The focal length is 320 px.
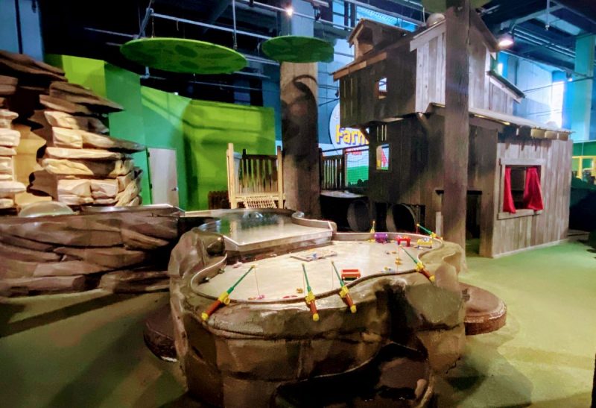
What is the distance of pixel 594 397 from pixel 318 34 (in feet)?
44.0

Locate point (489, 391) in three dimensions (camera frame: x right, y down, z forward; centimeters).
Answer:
(173, 168, 286)

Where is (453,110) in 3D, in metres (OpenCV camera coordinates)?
(2.31, -1.39, 4.71)

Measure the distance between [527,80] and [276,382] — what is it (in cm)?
2188

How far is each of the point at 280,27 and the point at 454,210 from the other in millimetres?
8341

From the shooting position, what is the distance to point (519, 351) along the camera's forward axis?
3.49m

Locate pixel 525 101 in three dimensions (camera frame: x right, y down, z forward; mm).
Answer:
(12690, -5691, 17703)

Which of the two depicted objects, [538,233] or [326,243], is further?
[538,233]

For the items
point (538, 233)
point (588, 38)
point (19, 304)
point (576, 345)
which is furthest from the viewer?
point (588, 38)

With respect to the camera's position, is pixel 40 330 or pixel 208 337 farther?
pixel 40 330

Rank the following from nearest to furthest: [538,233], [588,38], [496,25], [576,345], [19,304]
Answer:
[576,345], [19,304], [538,233], [496,25], [588,38]

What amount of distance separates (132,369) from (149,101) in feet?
26.5

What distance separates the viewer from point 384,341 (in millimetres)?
2680

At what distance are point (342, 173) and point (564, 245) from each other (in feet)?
20.9

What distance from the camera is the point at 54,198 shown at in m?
6.16

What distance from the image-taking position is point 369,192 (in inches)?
367

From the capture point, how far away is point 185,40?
4.04m

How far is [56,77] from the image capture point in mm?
6141

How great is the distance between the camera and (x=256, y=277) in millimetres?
3021

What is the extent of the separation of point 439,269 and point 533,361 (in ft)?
4.83

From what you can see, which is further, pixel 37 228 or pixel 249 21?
pixel 249 21

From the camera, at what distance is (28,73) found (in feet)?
19.0

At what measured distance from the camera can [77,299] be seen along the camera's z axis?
201 inches
